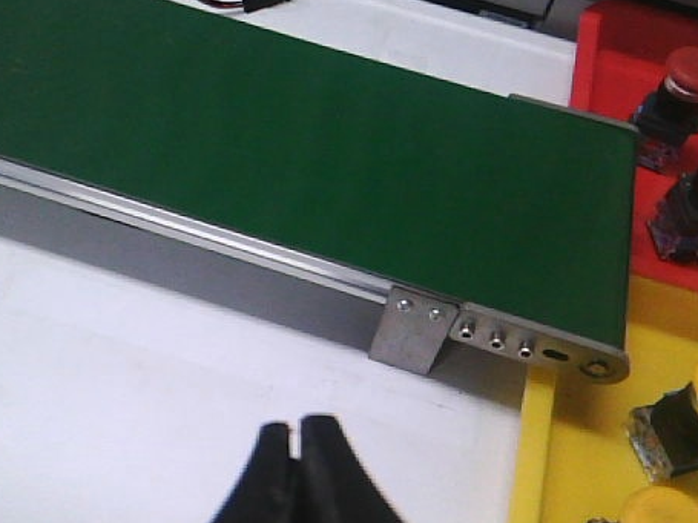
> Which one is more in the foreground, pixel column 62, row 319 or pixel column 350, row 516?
pixel column 350, row 516
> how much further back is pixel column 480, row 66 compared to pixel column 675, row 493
257 millimeters
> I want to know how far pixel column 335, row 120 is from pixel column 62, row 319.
182 millimeters
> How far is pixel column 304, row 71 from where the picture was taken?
432 millimeters
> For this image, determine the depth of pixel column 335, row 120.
414 millimeters
